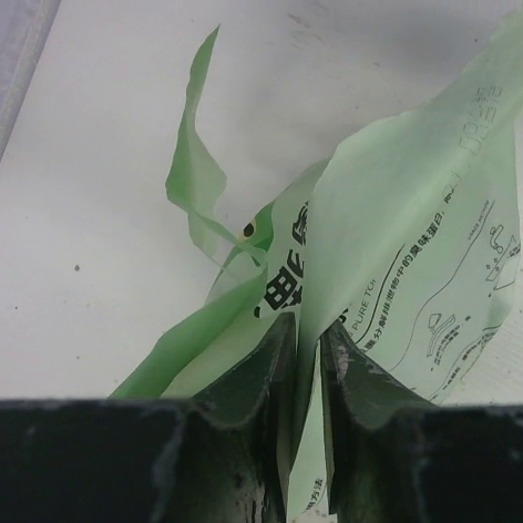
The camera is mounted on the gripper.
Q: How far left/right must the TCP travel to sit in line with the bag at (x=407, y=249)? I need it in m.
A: Right 0.037 meters
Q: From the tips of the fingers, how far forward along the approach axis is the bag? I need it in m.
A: About 0.025 meters
